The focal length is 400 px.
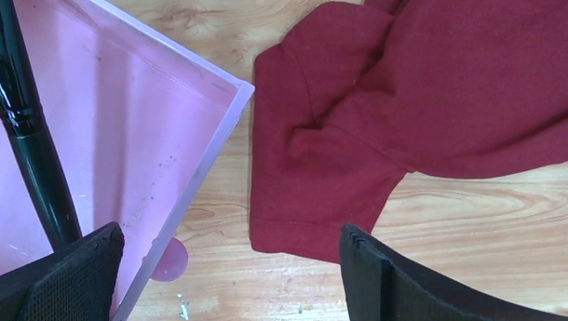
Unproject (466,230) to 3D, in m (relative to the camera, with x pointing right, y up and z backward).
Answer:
(0.171, -0.066, -0.389)

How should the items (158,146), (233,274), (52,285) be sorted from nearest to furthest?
(52,285)
(158,146)
(233,274)

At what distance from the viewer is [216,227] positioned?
358 millimetres

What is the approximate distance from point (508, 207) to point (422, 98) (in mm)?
142

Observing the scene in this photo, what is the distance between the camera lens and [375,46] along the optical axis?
1.189 ft

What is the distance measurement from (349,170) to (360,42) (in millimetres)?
112

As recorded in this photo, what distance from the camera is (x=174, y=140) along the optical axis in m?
0.197

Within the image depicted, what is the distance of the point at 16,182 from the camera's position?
18.8 centimetres

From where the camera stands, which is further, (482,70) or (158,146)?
(482,70)

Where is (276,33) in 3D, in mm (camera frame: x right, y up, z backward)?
(-8, 114, -368)

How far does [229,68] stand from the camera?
36.2 centimetres

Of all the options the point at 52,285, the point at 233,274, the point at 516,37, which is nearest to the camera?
the point at 52,285

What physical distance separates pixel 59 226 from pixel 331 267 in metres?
0.268

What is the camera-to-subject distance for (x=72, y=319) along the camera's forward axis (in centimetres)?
9.7

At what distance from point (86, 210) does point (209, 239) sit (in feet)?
0.574

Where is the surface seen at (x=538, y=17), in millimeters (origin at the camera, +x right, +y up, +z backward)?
(224, 126, -379)

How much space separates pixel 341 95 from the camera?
369 millimetres

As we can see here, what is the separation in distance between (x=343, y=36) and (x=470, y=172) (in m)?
0.169

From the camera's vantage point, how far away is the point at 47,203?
145 millimetres

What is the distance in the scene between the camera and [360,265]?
0.121 meters

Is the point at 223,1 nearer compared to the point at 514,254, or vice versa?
the point at 223,1

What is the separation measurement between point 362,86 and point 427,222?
14.1cm
